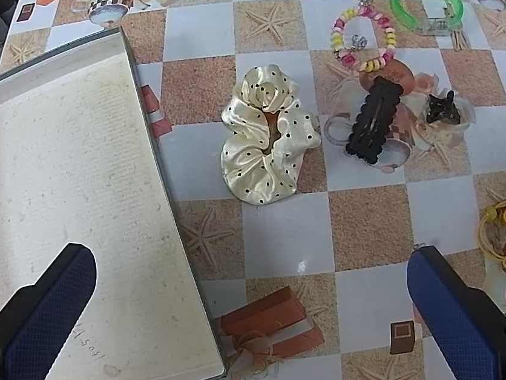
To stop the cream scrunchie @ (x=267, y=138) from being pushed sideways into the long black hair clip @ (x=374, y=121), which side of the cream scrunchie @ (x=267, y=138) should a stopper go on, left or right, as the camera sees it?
right
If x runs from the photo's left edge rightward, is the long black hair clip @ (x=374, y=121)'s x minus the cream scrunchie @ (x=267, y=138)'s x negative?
no
